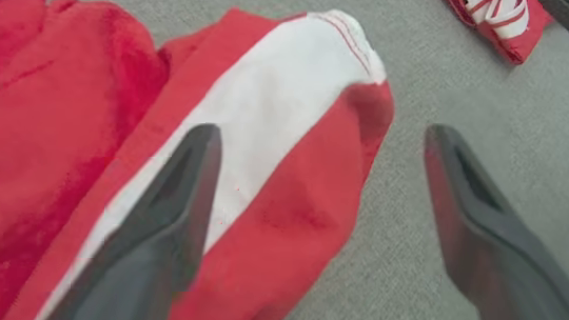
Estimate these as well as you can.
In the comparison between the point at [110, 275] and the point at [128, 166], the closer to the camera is the point at [110, 275].
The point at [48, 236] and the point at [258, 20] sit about 9.1 cm from each other.
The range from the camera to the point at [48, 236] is 12.1 cm.
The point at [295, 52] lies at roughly 15.7 cm from the camera.
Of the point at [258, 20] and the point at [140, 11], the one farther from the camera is the point at [140, 11].
